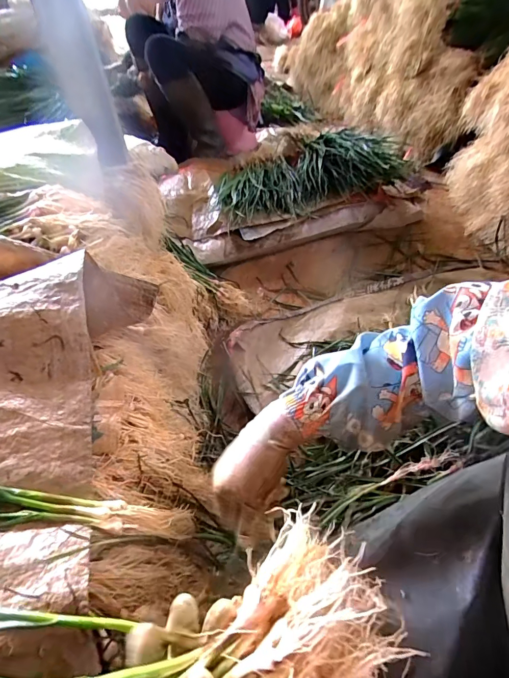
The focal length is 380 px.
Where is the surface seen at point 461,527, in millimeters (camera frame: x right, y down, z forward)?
(198, 180, 358)

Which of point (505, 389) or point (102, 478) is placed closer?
point (505, 389)

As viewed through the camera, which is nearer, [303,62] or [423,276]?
[423,276]

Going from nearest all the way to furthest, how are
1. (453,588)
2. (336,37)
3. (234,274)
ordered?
(453,588) → (234,274) → (336,37)

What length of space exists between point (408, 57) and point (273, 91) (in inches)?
27.47

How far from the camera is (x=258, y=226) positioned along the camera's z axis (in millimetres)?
1157

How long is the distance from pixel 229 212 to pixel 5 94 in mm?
1043

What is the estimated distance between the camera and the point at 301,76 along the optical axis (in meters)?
1.843

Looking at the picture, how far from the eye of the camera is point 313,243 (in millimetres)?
1218

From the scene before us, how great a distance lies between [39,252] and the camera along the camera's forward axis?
56.7cm

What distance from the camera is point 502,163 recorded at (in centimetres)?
115.6

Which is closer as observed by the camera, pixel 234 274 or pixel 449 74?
pixel 234 274

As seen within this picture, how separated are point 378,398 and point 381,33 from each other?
1.857m

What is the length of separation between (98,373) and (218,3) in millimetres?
1274

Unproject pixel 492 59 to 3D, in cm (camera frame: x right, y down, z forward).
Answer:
(90.4, -105.8, 142.3)

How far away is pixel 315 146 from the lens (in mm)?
1187

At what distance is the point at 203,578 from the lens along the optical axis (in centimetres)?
42.6

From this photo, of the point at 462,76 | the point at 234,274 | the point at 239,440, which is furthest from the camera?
the point at 462,76

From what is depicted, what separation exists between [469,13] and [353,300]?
108.1cm

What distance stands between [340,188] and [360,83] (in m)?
0.817

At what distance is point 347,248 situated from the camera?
121.2 centimetres

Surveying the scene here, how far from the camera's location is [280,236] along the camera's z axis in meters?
1.179

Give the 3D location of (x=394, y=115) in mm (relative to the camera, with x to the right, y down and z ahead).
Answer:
(575, -917, 1543)
